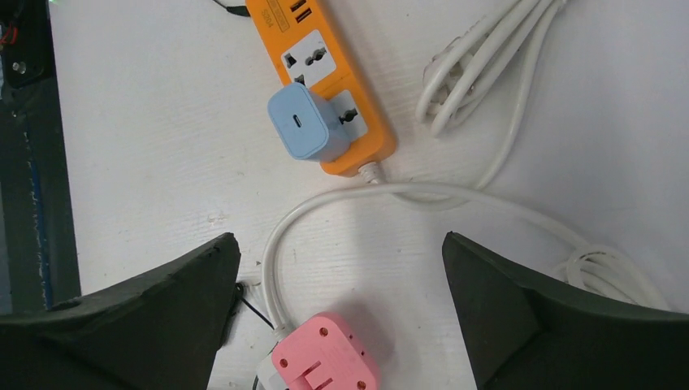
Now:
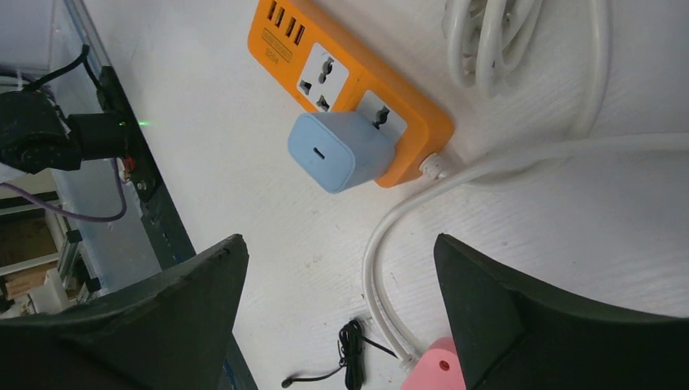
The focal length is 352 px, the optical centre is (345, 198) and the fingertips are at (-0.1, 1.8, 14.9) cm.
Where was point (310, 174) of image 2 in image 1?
[281, 135]
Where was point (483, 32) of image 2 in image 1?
[454, 90]
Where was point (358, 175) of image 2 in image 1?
[320, 153]
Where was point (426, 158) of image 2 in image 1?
[367, 163]
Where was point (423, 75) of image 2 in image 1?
[388, 99]
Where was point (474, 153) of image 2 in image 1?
[402, 174]
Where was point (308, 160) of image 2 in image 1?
[284, 123]
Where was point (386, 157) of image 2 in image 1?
[341, 148]
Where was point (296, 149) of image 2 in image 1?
[276, 109]
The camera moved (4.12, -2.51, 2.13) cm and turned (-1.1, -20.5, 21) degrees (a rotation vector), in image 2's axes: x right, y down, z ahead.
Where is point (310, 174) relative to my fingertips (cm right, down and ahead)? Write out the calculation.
Match in image 1: (281, 135)
Lens distortion: small
With the camera's turn undone = (281, 135) rotated by (1.1, 20.5, -21) degrees = (386, 133)
Parallax in x = 386 - 310 = 76 px
Pixels from centre = 386 - 345 = 41 px
Depth = (focal length * move right - pixels from centre * move ahead) / parallax = (352 * 4.12 - 41 * 2.13) / 76 = (1450.24 - 87.33) / 76 = 1362.91 / 76 = 17.9 cm
Right of the camera = (x - centre x) * depth / focal length = (310 - 345) * 17.9 / 352 = -1.8 cm
Down from the camera = (y - centre y) * depth / focal length = (174 - 198) * 17.9 / 352 = -1.2 cm
From the fingertips = (right, down, depth) - fingertips = (-1.8, -1.2, 17.9) - (-0.1, 1.8, 14.9) = (-1.7, -3.0, 3.0) cm
Would closing now pinch that exact spot? no
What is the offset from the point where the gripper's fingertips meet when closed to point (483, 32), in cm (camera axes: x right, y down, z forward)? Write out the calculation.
Match in image 1: (454, 90)
Lens distortion: small
With the camera's turn undone = (454, 90) rotated by (1.1, 20.5, -21) degrees = (554, -1)
Parallax in x = 554 - 483 = 71 px
Pixels from centre = 554 - 345 = 209 px
Depth = (focal length * move right - pixels from centre * move ahead) / parallax = (352 * 4.12 - 209 * 2.13) / 71 = (1450.24 - 445.17) / 71 = 1005.07 / 71 = 14.2 cm
Right of the camera = (x - centre x) * depth / focal length = (483 - 345) * 14.2 / 352 = 5.6 cm
Down from the camera = (y - centre y) * depth / focal length = (32 - 198) * 14.2 / 352 = -6.7 cm
From the fingertips = (right, down, depth) - fingertips = (5.6, -6.7, 14.2) - (-0.1, 1.8, 14.9) = (5.7, -8.5, -0.7) cm
Would closing now pinch that exact spot? no
